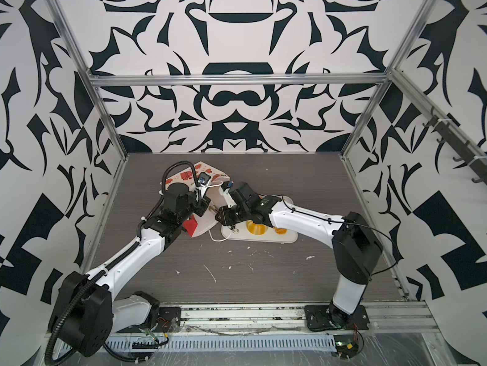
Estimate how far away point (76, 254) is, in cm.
89.5
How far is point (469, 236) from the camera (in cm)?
64.0
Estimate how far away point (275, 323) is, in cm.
74.6
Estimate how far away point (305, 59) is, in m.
0.908
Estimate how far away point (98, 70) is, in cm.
94.0
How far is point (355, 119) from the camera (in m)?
1.128
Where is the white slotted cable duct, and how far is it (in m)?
(114, 344), 0.711 m
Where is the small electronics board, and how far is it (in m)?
(348, 344), 0.712 m
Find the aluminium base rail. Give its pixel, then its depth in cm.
(414, 318), 76.9 cm
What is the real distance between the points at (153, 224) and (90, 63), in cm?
72.8
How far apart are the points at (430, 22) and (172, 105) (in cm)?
98.1
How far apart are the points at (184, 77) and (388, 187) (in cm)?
95.4
